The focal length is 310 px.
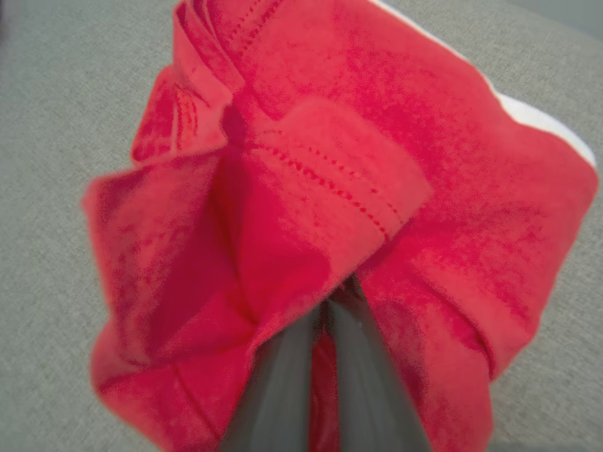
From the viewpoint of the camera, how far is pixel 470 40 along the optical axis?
17.7cm

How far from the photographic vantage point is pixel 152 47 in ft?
0.657

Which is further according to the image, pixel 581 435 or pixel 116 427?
pixel 116 427

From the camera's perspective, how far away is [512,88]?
6.27 inches

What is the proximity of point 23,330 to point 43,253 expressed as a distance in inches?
1.53

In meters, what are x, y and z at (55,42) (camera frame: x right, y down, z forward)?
(-0.178, -0.133, 0.220)

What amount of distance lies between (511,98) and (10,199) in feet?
0.925

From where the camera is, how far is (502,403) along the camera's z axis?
0.359ft

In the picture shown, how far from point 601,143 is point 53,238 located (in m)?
0.283

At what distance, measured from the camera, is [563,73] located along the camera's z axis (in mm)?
163

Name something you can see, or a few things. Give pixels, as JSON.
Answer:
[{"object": "red shorts", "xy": [350, 157]}]

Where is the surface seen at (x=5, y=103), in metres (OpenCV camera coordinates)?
(-0.200, -0.083, 0.206)

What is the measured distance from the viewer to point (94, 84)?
0.196 meters

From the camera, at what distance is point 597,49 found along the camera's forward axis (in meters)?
0.173

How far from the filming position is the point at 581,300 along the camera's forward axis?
117 millimetres

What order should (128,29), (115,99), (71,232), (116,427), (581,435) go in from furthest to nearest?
(128,29) → (115,99) → (71,232) → (116,427) → (581,435)

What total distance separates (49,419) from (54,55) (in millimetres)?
229

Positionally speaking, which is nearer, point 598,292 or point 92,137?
point 598,292
